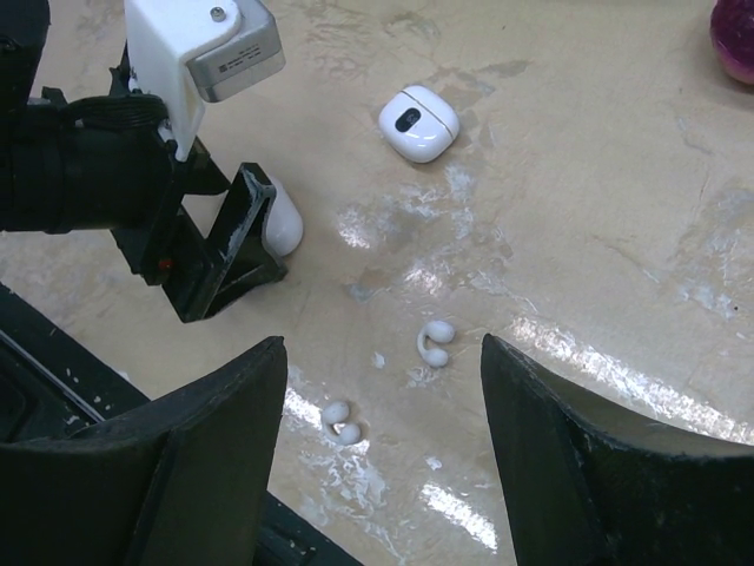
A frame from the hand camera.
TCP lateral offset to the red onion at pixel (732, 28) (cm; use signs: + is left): -19.0
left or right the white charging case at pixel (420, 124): right
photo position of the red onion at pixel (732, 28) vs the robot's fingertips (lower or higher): higher
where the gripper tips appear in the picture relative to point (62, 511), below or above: above
